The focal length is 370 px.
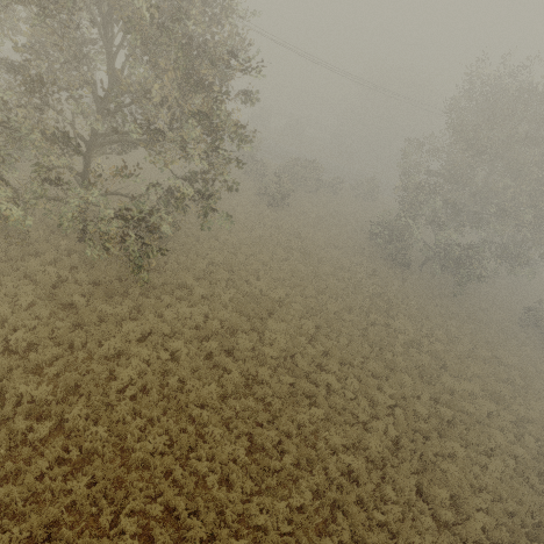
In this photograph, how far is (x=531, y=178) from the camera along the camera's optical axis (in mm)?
23807

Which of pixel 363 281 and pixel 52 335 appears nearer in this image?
pixel 52 335

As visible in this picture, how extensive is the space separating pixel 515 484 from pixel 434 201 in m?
18.2

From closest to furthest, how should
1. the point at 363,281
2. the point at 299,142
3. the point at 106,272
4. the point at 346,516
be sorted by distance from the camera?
the point at 346,516 < the point at 106,272 < the point at 363,281 < the point at 299,142

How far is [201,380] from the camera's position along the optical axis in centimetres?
1330

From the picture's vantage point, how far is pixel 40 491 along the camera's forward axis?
8538 mm

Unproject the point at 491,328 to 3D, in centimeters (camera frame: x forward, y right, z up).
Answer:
(2659, 1522, -393)

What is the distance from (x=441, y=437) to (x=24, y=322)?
16.5 meters

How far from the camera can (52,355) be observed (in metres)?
11.5

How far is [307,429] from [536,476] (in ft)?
35.8

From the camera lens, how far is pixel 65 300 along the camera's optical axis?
534 inches

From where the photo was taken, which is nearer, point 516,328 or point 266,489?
point 266,489

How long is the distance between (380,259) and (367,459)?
17.6 metres

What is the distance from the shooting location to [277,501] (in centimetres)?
1076

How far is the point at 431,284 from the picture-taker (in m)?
28.8

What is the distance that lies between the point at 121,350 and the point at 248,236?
1274cm

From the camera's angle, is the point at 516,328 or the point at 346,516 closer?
the point at 346,516

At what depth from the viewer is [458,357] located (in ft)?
68.0

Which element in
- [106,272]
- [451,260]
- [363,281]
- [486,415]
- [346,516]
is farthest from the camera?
[451,260]

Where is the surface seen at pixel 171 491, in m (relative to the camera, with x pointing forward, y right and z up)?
(9.28, -2.57, -5.55)

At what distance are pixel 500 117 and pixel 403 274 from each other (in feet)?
38.6
